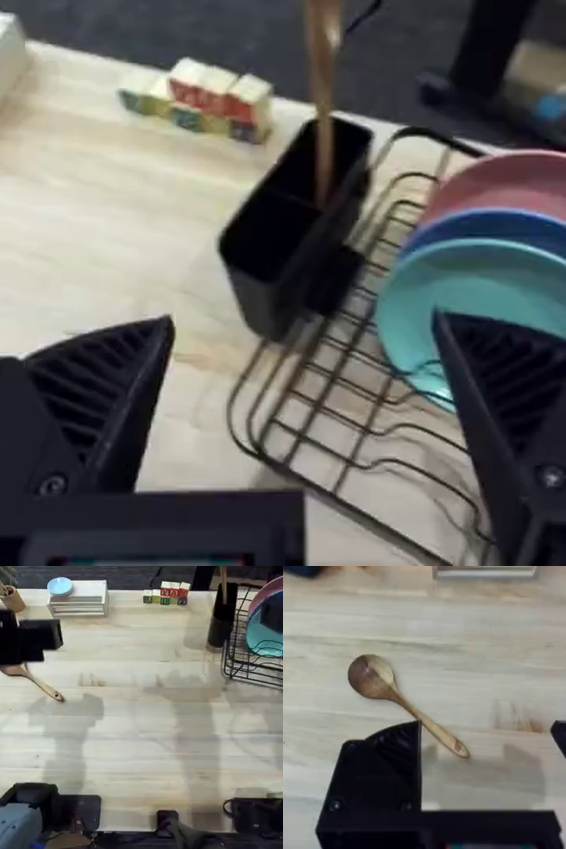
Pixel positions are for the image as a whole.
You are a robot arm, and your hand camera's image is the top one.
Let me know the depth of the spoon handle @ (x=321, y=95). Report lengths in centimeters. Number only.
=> 42.4
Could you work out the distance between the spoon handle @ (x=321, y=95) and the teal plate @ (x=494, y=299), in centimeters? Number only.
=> 19.3
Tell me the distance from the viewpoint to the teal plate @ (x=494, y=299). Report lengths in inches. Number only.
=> 15.3
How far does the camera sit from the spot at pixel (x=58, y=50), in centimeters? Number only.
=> 65.3
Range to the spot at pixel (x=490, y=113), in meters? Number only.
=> 1.769
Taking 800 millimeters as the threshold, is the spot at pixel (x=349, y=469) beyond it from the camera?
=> No.
